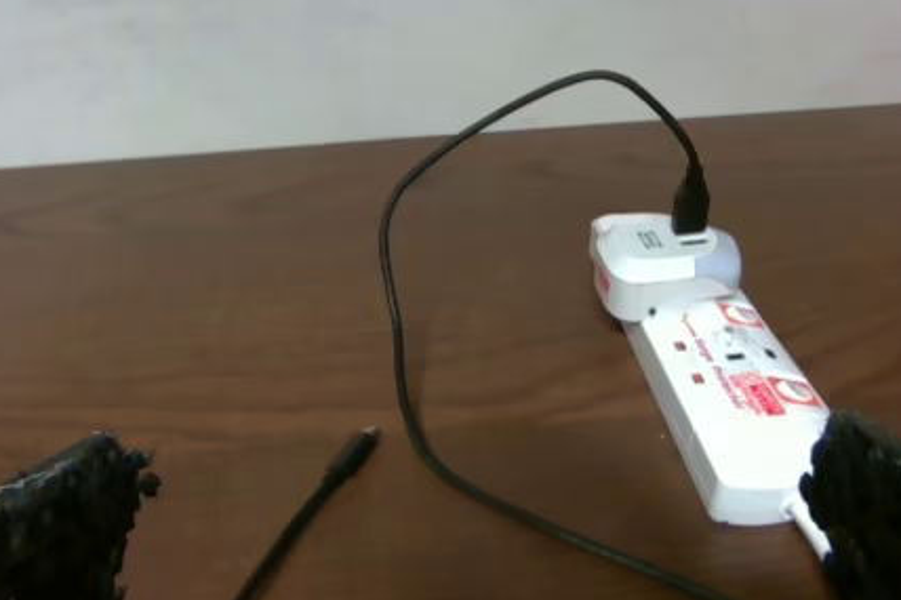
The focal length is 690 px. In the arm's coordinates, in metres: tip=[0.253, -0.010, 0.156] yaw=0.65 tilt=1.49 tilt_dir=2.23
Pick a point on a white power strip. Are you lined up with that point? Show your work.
White power strip: pixel (735, 390)
Going straight down, the gripper lands: below the picture
Gap right in the picture: about 0.115 m
Gap up in the picture: about 0.164 m
Picture right, in the arm's axes = (cos(yaw), sin(yaw)) = (cos(0.65), sin(0.65)) = (0.796, 0.605)
Picture up, in the arm's axes = (-sin(yaw), cos(yaw)) = (-0.605, 0.796)
Move = gap right * picture right + gap up * picture up = 0.115 * (0.796, 0.605) + 0.164 * (-0.605, 0.796) = (-0.008, 0.200) m
Target = tip + move = (0.253, -0.010) + (-0.008, 0.200) = (0.245, 0.190) m
Length of the move = sqrt((-0.008)^2 + 0.200^2) = 0.200 m
Lined up (within 0.02 m)? 0.200 >= 0.02, so no
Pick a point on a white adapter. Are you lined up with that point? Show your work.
White adapter: pixel (649, 260)
Going straight down, the gripper lands: below the picture
Gap right in the picture: about 0.089 m
Gap up in the picture: about 0.225 m
Picture right, in the arm's axes = (cos(yaw), sin(yaw)) = (cos(0.65), sin(0.65)) = (0.796, 0.605)
Picture up, in the arm's axes = (-sin(yaw), cos(yaw)) = (-0.605, 0.796)
Move = gap right * picture right + gap up * picture up = 0.089 * (0.796, 0.605) + 0.225 * (-0.605, 0.796) = (-0.065, 0.233) m
Target = tip + move = (0.253, -0.010) + (-0.065, 0.233) = (0.188, 0.223) m
Length of the move = sqrt((-0.065)^2 + 0.233^2) = 0.242 m
Lined up (within 0.02 m)? 0.242 >= 0.02, so no
